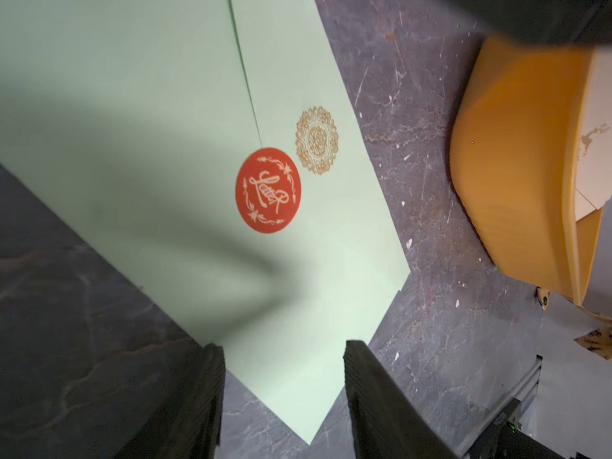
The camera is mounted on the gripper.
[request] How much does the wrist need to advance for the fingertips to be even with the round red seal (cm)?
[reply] 4
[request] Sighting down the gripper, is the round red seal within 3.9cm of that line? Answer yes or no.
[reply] no
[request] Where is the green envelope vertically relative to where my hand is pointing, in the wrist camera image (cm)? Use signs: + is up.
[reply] 9
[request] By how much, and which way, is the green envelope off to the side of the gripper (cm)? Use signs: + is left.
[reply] 5
